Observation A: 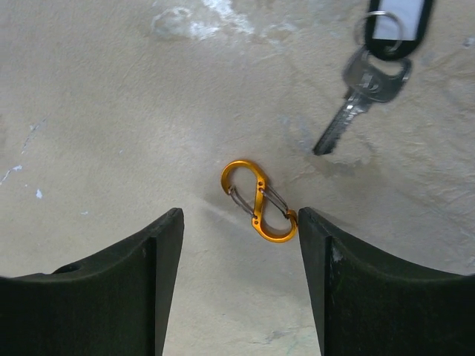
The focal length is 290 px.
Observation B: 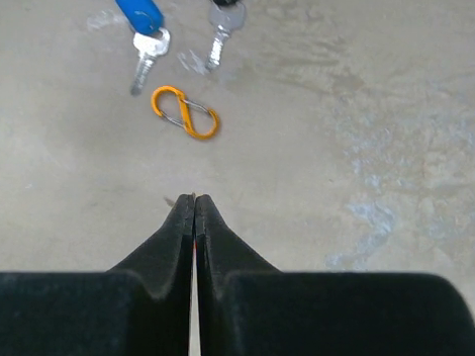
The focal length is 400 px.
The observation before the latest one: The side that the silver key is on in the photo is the right.
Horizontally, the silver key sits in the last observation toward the left.
